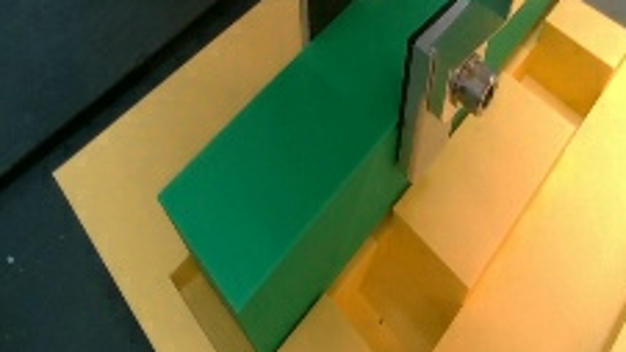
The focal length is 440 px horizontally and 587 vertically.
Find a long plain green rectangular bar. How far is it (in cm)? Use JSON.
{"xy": [275, 209], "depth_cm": 11.3}
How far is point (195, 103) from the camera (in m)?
0.173
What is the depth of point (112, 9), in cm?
23.9
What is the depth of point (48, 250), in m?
0.207
